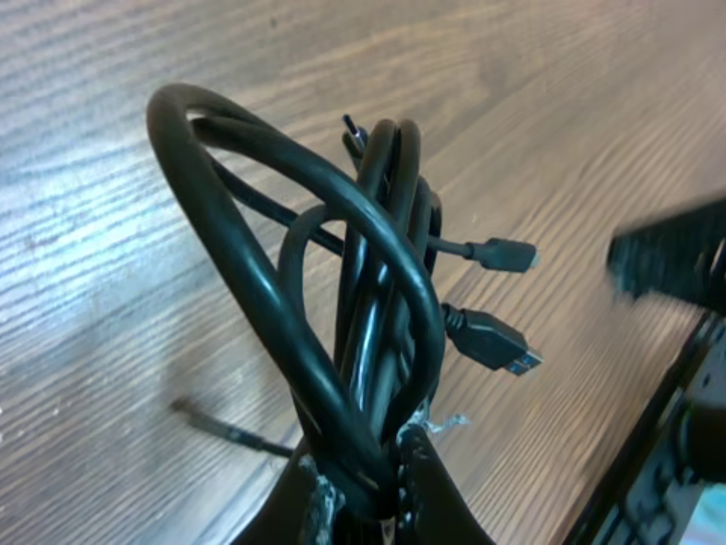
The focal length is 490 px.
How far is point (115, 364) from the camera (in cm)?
22.0
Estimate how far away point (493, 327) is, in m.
0.169
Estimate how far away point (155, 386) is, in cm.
22.7
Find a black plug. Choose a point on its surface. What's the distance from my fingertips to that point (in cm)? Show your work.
Where the fingertips would meet: at (373, 447), depth ≈ 9.5 cm
Black plug: at (489, 341), depth ≈ 17.0 cm
Ahead = object depth - fingertip depth = 17.0 - 9.5 = 7.5 cm
Right of the fingertips ≈ 3.9 cm
Down from the fingertips ≈ -1.0 cm
Total distance = √(ahead² + right² + down²) = √(7.5² + 3.9² + (-1.0)²) = 8.5 cm
